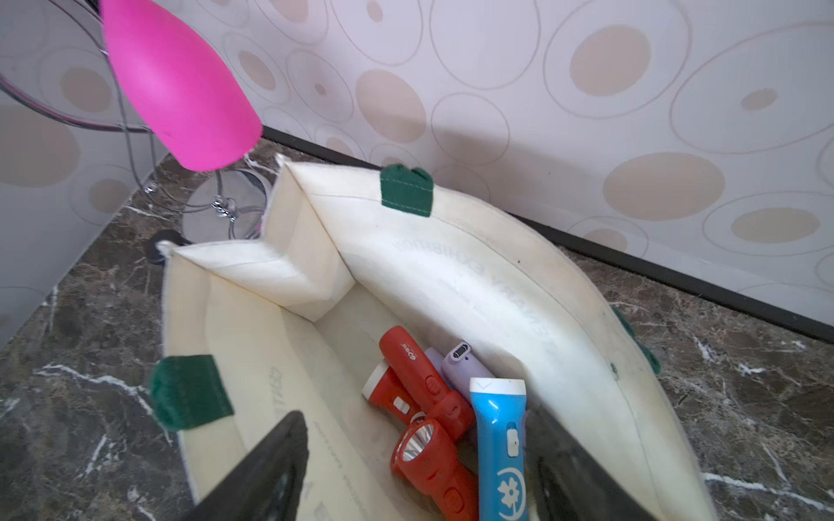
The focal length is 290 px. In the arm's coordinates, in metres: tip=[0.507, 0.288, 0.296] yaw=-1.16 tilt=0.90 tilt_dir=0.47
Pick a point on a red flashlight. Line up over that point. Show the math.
Red flashlight: pixel (441, 402)
Spot straight below the gripper: (431, 410)
Offset right in the picture ≈ 0.009 m
Offset up in the picture ≈ 0.007 m
Picture right, in the arm's axes = (cos(yaw), sin(yaw)) = (cos(-1.16), sin(-1.16)) = (0.399, -0.917)
Picture up, in the arm's axes = (-sin(yaw), cos(yaw)) = (0.917, 0.399)
Move = offset right × picture right + offset up × picture up = 0.009 × (0.399, -0.917) + 0.007 × (0.917, 0.399) = (0.010, -0.005) m
Target = tip + move = (0.507, 0.288) + (0.010, -0.005) = (0.517, 0.283) m
Distance to move = √(0.010² + (-0.005)²) = 0.011 m
Lined up before the move (within 0.02 m)? 0.011 < 0.02, so yes
